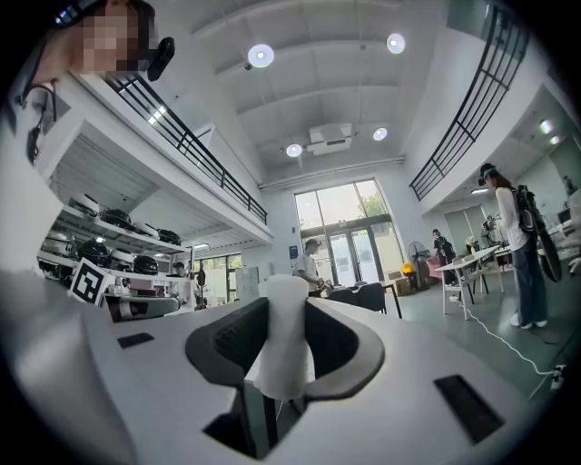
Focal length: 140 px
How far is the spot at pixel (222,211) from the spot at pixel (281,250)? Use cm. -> The distance is about 271.5 centimeters.
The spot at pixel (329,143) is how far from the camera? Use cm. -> The depth is 378.3 centimeters.
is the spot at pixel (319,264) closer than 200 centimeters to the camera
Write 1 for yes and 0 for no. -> 0
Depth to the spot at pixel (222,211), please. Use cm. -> Around 262.2 centimeters.
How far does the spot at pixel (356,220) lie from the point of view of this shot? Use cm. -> Estimated at 472.2 centimeters.
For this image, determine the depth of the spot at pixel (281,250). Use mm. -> The spot at pixel (281,250) sits about 4855 millimeters away.
